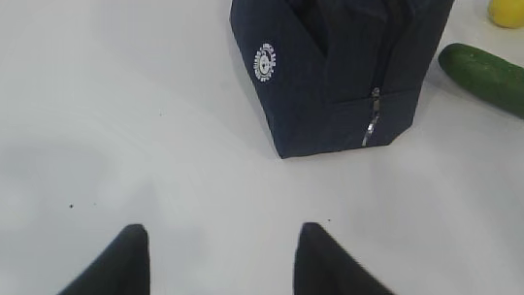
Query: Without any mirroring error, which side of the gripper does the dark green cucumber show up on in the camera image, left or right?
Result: right
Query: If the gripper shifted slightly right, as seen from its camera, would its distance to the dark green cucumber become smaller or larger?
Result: smaller
